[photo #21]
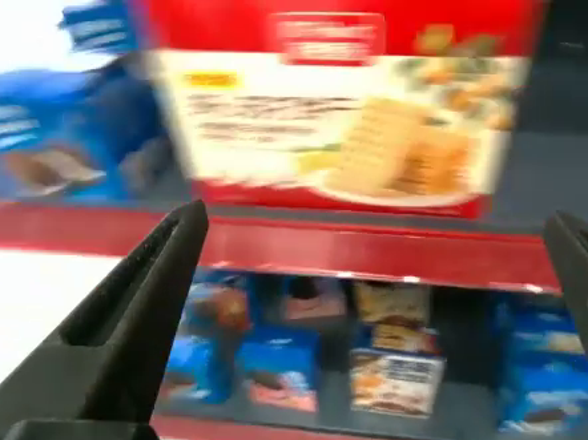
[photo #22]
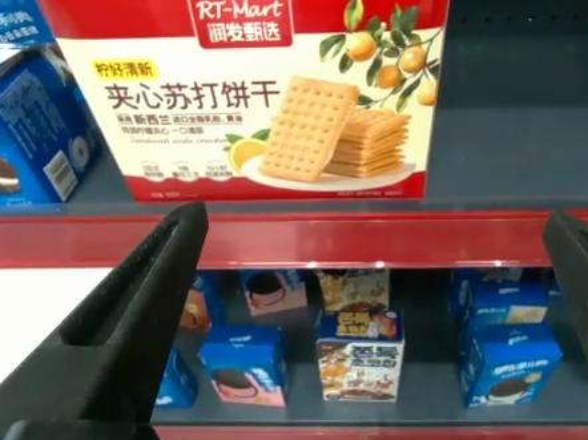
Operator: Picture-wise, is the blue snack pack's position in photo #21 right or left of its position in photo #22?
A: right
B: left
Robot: B
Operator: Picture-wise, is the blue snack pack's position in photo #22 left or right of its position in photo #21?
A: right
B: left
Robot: A
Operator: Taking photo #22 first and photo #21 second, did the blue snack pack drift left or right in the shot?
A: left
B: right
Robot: A
